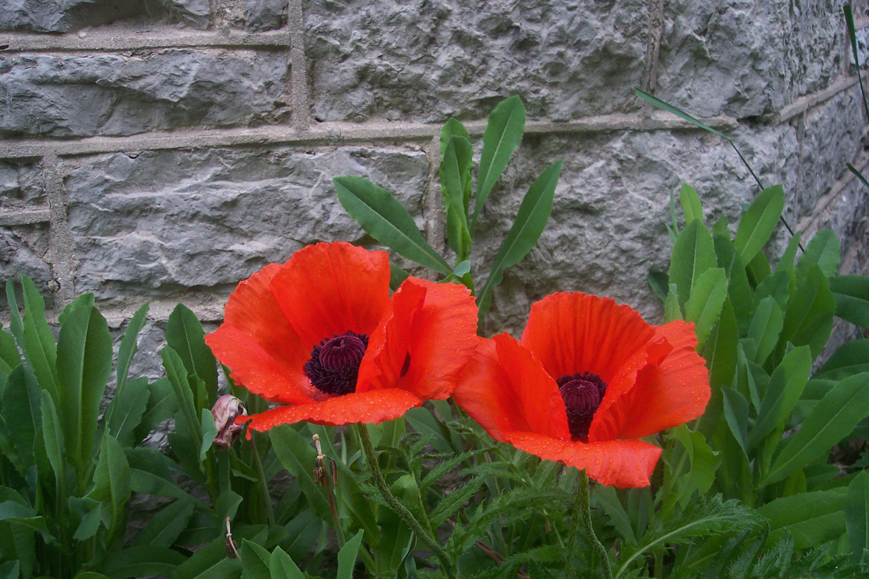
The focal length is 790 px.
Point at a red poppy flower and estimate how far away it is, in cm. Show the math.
Pixel: (343, 337)
Endpoints: (205, 337), (474, 337)
Apparent size = 474 - 205 = 269 px
Actual size ≈ 12.5 cm
Depth = focal length × actual size / apparent size = 790 × 12.5 / 269 = 36.7 cm
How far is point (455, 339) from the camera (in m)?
0.350
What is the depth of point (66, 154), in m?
0.520
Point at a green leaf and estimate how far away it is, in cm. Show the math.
Pixel: (81, 379)
Endpoints: (77, 470), (87, 306)
Apparent size = √((87 - 77)² + (470 - 306)²) = 164 px
Actual size ≈ 9.2 cm
Depth = focal length × actual size / apparent size = 790 × 9.2 / 164 = 44.3 cm
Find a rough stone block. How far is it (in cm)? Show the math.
Pixel: (216, 212)
Endpoints: (75, 238), (427, 176)
Apparent size = √((427 - 75)² + (238 - 176)²) = 357 px
Actual size ≈ 24.7 cm
Depth = focal length × actual size / apparent size = 790 × 24.7 / 357 = 54.7 cm
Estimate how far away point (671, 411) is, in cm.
34.7
